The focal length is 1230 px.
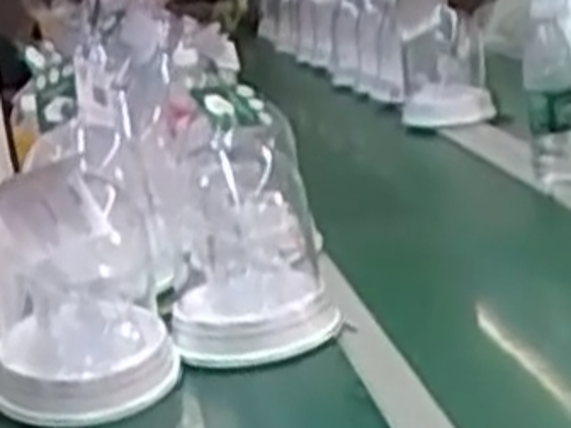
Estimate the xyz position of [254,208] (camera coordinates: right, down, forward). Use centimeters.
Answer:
(-2.9, -0.6, 118.0)

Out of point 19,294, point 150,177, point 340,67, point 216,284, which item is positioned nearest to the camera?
point 19,294

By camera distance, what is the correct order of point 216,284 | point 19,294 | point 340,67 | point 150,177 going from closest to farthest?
point 19,294 < point 216,284 < point 150,177 < point 340,67

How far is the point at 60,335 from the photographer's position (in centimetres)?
102.6

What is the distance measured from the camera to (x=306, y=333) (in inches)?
42.55

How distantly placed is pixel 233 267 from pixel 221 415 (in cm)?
20.5

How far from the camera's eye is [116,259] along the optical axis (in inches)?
45.54

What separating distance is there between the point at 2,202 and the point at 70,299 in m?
0.113

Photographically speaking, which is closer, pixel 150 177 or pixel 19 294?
pixel 19 294

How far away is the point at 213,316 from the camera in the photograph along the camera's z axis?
3.534ft

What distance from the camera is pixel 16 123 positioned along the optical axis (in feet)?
5.398

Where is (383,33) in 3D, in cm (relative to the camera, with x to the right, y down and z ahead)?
(18.2, -33.7, 228.3)

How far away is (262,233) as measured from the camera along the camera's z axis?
1213 mm

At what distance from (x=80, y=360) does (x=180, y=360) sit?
97 millimetres

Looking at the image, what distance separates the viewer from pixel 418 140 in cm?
197.7

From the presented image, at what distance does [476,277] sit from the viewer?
1.552 meters

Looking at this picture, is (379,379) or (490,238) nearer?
(379,379)

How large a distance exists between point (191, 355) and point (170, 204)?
0.922 feet

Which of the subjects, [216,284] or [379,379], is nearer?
[379,379]

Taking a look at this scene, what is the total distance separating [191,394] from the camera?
1.041 m

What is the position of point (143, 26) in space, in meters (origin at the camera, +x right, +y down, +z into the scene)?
(-0.235, -0.313, 2.082)

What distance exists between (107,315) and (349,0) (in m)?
1.655

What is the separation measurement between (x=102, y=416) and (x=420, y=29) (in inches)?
48.93
